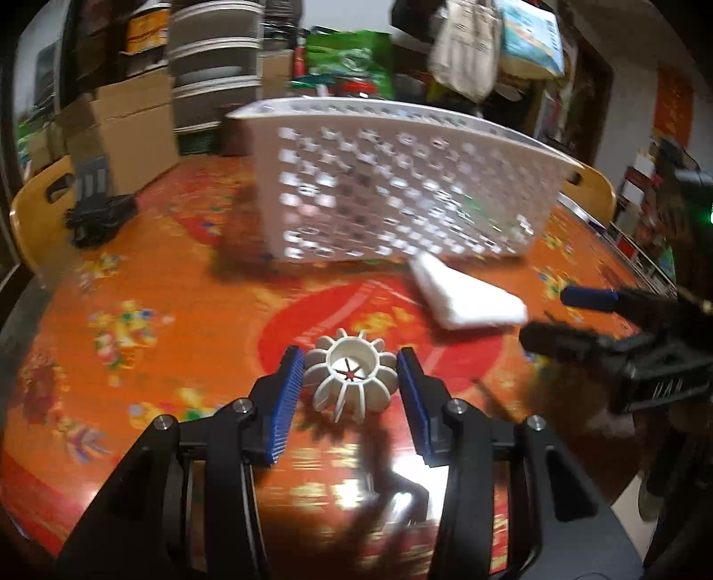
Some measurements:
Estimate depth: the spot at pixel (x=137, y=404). about 11.8 cm
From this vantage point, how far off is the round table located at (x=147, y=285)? about 19.4 cm
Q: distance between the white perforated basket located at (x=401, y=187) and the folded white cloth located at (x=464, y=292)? about 8.1 cm
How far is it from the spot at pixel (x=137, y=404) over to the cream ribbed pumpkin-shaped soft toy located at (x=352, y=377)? about 13.5 cm
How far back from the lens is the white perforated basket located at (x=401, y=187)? about 17.0 cm
